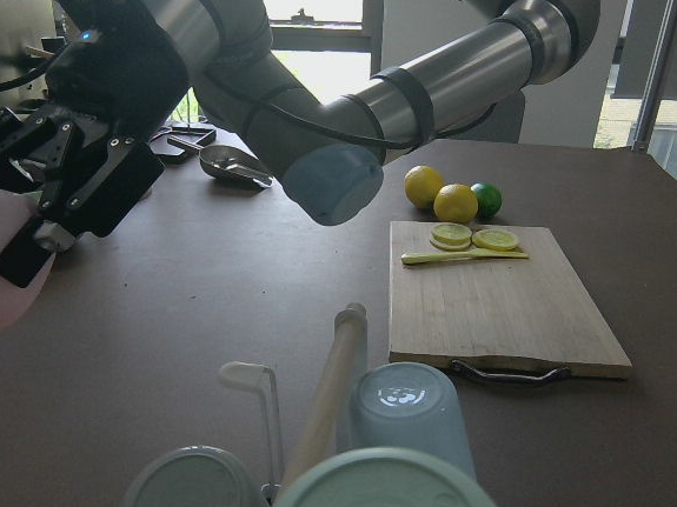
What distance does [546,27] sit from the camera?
18.36 inches

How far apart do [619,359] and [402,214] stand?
434 millimetres

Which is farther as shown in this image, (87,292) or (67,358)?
(87,292)

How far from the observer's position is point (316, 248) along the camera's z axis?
787mm

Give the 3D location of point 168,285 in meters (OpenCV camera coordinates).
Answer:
(-0.213, 0.040, 0.692)

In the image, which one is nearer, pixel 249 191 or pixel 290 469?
pixel 290 469

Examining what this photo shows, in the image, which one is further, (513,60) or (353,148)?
(513,60)

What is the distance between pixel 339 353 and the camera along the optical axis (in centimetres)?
29.4

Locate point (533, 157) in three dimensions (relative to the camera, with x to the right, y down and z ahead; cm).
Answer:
(42.8, -21.1, 119.5)

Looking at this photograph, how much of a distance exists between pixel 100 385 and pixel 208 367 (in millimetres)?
101

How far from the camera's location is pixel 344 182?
0.394m

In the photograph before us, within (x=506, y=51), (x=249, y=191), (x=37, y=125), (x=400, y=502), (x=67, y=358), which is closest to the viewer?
(x=400, y=502)

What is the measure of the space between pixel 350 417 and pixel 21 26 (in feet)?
3.622

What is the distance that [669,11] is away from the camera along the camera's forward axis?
44.17 inches

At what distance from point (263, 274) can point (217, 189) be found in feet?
1.075

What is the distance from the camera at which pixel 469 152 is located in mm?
1215

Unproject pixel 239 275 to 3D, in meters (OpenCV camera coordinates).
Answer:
(-0.129, 0.029, 0.715)

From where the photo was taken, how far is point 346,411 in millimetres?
289

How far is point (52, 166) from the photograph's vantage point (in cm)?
31.7

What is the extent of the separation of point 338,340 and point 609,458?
11.58 inches

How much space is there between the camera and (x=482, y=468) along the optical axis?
440mm

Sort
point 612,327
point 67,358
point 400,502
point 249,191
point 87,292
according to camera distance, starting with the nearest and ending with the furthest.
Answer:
point 400,502
point 67,358
point 612,327
point 87,292
point 249,191

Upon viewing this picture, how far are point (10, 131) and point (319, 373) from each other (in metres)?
0.335
